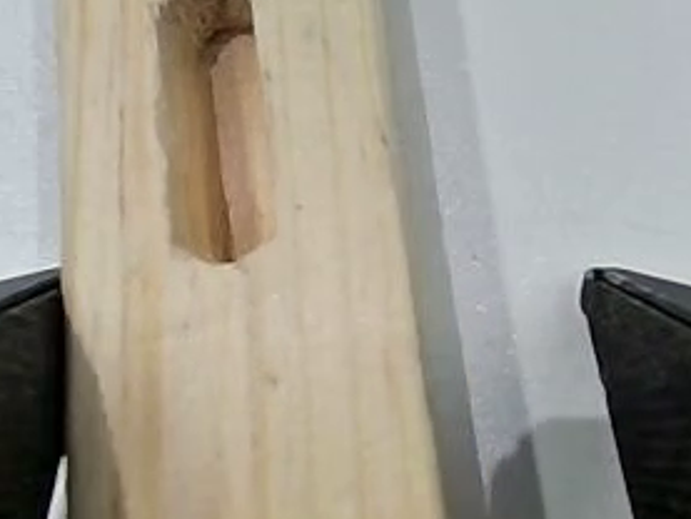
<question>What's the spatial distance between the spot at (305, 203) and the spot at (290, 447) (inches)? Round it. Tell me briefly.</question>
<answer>1 inch</answer>
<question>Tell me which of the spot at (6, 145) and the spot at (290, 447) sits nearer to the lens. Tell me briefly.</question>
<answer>It's the spot at (290, 447).</answer>
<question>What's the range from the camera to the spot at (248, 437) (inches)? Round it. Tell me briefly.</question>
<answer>Depth: 3 inches.</answer>
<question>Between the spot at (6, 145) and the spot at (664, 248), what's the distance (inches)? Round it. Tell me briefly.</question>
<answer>The distance is about 4 inches.</answer>
